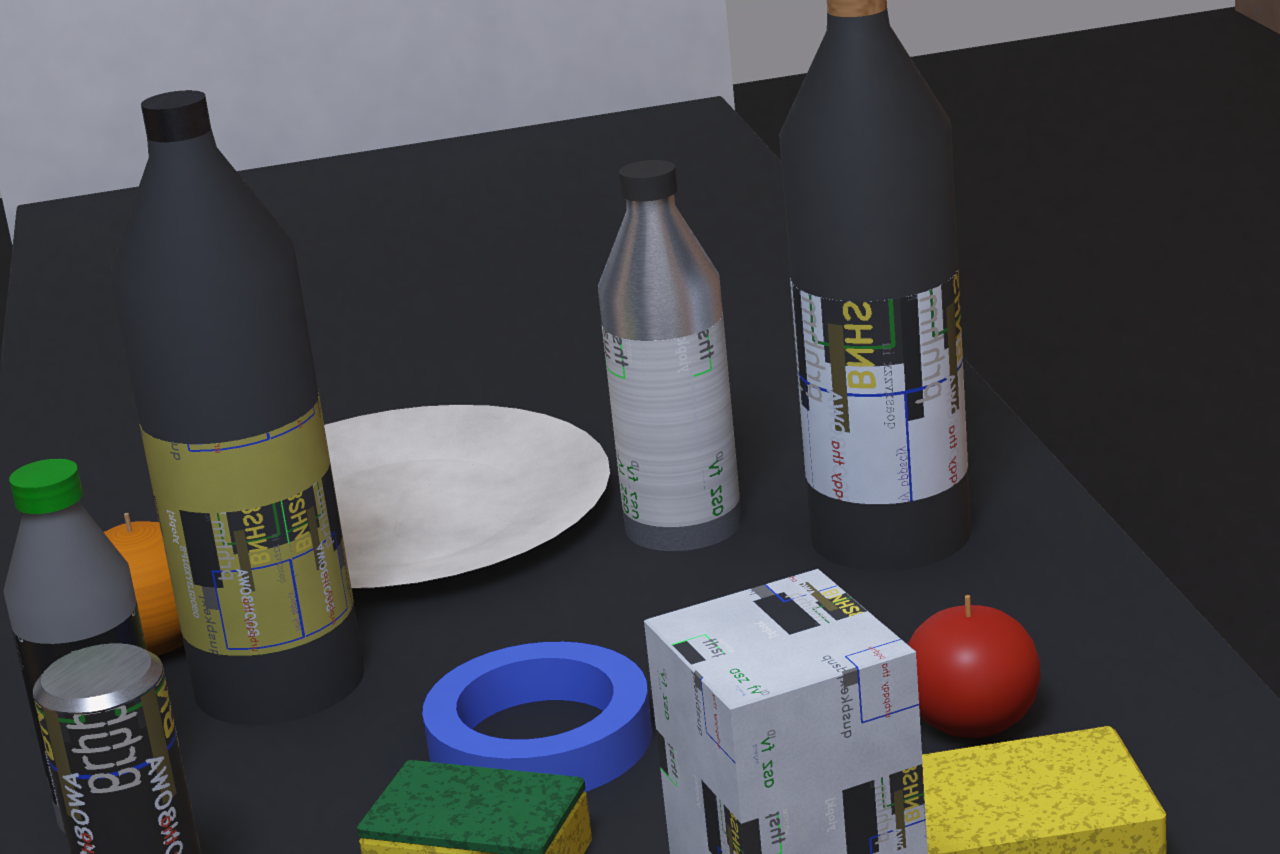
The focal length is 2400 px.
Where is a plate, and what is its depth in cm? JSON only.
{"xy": [456, 488], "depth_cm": 142.2}
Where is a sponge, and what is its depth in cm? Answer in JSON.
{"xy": [477, 812], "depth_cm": 104.3}
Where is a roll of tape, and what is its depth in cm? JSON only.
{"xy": [542, 681], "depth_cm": 118.8}
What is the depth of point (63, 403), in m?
1.619
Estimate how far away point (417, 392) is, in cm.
157.5
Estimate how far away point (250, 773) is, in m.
1.157
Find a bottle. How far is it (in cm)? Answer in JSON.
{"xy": [667, 372], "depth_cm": 128.4}
